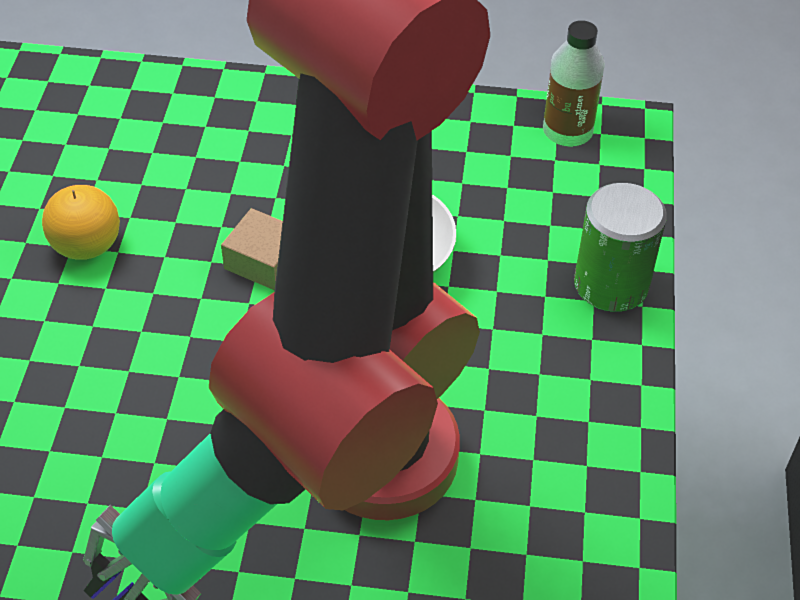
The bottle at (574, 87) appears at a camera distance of 1.38 m.
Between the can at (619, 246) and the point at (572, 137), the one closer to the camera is the can at (619, 246).
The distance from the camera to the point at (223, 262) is 1.32 m.
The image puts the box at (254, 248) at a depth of 1.30 m.
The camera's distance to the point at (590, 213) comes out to 1.24 m.
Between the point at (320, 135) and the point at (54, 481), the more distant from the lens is the point at (54, 481).
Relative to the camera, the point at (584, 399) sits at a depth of 1.24 m.
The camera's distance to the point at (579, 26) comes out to 1.36 m.
